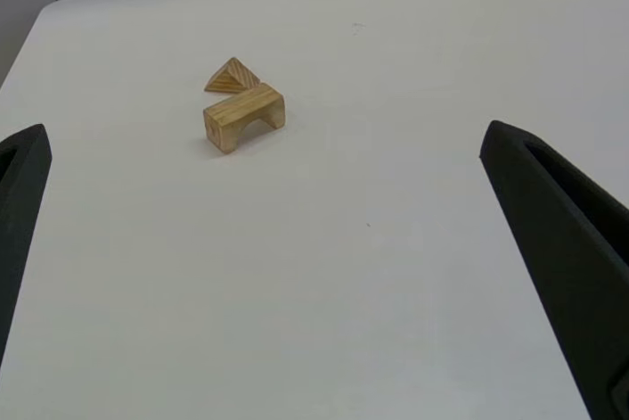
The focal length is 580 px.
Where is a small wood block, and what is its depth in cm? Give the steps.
Position in the image: (253, 105)
Opposite edges: (206, 135), (283, 99)
Size in the image = √((283 - 206)² + (135 - 99)²) = 85 px
Actual size ≈ 6.7 cm
Distance = focal length × actual size / size in the image = 580 × 6.7 / 85 = 45.7 cm
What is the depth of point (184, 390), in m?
0.310
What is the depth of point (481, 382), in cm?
29.6
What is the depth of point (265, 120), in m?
0.466
